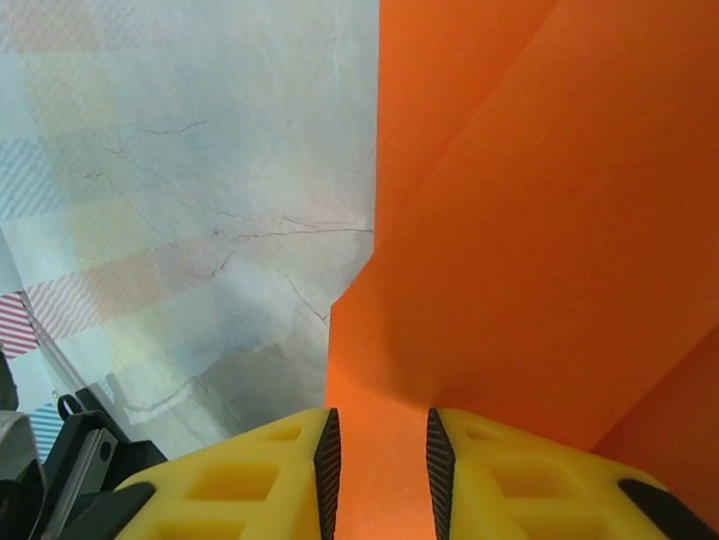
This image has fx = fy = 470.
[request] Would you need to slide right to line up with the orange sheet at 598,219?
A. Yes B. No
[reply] A
